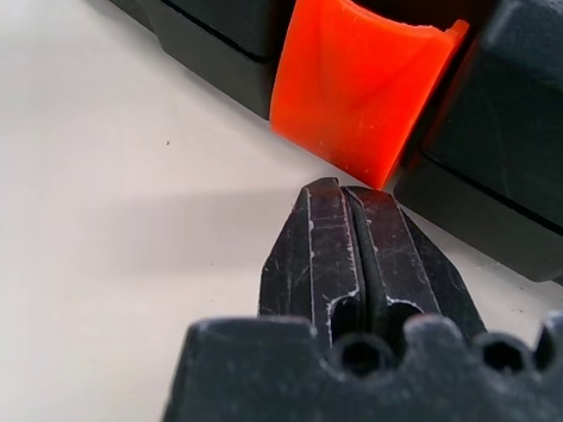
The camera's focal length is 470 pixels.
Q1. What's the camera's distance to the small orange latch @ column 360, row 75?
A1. 0.074 m.

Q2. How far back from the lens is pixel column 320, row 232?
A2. 0.072 m.

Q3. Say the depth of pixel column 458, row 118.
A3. 0.073 m.

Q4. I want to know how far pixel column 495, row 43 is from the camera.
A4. 0.060 m.

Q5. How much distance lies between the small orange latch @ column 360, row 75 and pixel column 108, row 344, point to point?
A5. 0.076 m.

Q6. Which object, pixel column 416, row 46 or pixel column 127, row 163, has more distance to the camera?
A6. Pixel column 127, row 163.

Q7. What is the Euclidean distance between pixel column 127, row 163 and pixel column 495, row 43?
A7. 0.091 m.

